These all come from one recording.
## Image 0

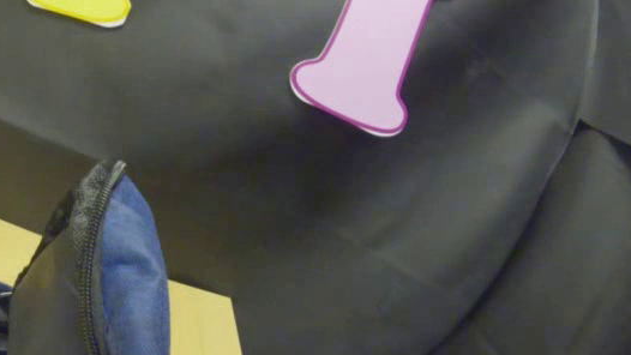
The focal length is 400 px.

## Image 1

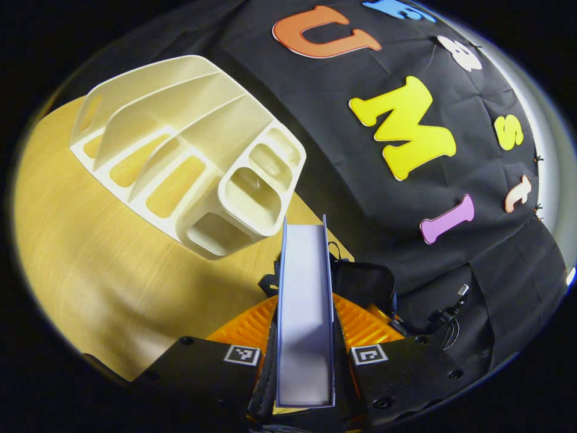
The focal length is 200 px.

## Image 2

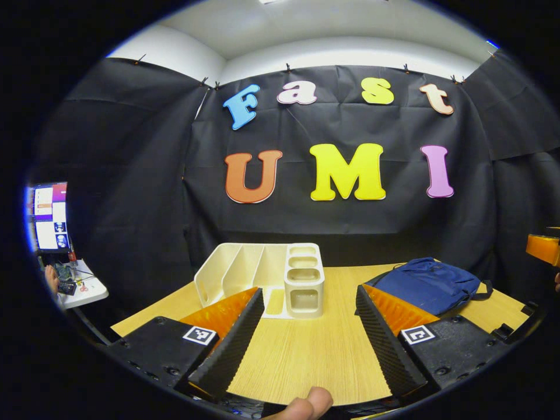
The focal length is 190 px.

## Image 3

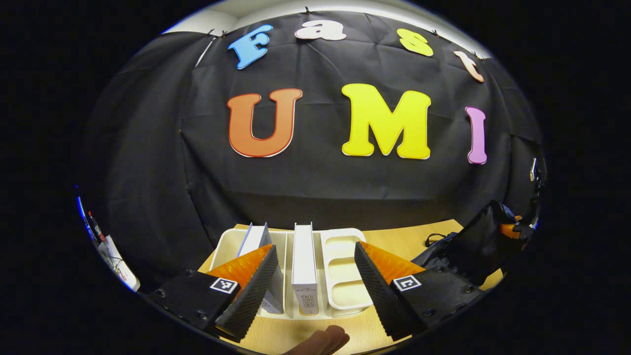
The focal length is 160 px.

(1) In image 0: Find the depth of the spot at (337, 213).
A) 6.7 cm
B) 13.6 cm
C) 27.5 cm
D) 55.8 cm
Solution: D)
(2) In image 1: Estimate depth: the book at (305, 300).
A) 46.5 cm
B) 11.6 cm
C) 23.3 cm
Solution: B)
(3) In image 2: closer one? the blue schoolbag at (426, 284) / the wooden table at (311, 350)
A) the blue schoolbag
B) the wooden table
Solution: B)
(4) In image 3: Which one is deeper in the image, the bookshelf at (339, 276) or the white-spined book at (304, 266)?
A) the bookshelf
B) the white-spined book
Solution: A)
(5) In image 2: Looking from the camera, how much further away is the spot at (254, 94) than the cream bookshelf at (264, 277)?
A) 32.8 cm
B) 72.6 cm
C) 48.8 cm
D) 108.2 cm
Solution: A)
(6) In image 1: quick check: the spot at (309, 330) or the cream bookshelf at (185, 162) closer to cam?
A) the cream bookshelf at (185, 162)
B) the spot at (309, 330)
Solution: B)
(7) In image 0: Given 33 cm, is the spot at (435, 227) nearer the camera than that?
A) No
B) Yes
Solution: A)
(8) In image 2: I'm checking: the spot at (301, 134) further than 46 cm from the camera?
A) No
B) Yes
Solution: B)
